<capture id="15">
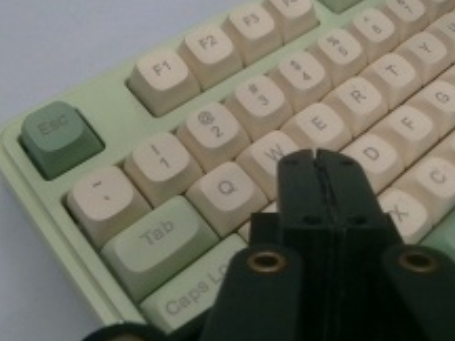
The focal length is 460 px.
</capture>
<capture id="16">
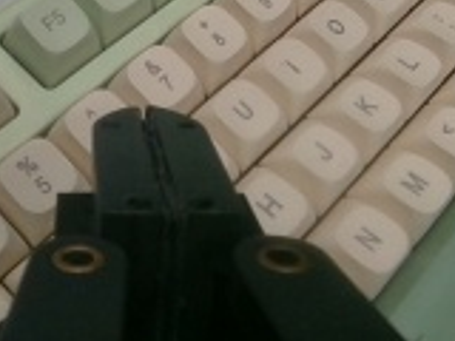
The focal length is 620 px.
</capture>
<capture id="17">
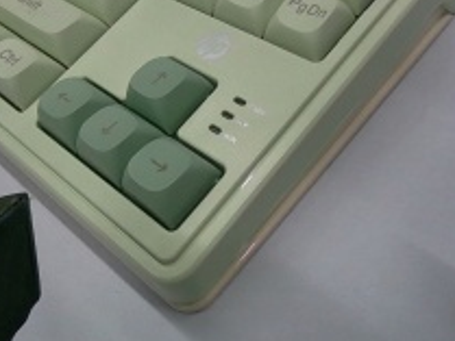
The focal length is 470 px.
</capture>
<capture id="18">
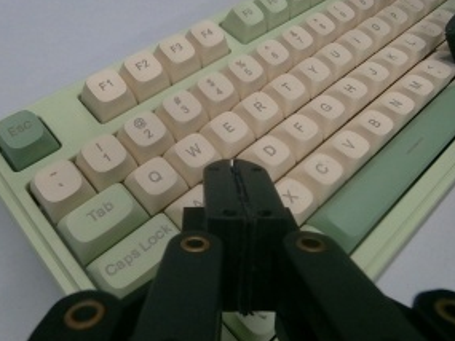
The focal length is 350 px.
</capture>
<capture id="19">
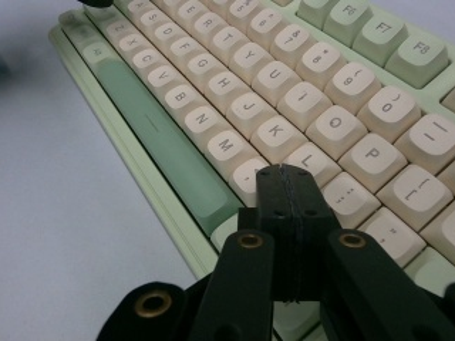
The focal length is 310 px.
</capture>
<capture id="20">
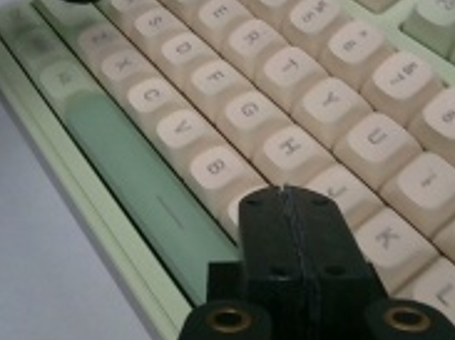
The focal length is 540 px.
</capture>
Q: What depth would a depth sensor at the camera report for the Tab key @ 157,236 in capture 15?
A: around 12.5 cm
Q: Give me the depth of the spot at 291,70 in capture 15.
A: around 15.4 cm
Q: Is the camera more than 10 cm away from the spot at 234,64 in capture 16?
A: yes
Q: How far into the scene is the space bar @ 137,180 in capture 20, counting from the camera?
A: around 15.9 cm
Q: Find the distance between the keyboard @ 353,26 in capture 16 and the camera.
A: around 16.9 cm
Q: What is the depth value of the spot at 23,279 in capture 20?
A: around 18.0 cm
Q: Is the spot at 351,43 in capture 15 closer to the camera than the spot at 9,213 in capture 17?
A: no
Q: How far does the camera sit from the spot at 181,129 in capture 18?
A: around 14.1 cm
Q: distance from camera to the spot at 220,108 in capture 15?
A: around 14.5 cm
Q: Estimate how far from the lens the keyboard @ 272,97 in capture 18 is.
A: around 16.0 cm
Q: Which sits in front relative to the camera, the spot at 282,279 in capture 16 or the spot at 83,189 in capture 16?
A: the spot at 282,279 in capture 16
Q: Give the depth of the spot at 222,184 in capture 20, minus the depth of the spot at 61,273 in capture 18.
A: 4.1 cm
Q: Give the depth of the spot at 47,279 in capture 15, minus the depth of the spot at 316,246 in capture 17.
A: 3.0 cm
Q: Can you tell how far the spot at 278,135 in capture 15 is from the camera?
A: around 14.4 cm
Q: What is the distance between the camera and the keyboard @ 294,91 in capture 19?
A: around 13.0 cm
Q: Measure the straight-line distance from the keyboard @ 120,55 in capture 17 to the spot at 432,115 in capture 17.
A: around 9.2 cm
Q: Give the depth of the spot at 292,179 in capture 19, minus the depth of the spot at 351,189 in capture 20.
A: -4.6 cm
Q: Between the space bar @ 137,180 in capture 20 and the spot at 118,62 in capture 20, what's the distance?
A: around 5.0 cm
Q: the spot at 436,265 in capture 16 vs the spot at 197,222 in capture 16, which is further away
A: the spot at 436,265 in capture 16
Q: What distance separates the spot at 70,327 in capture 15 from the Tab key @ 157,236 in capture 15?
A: around 4.6 cm
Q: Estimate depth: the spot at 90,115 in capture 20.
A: around 17.9 cm
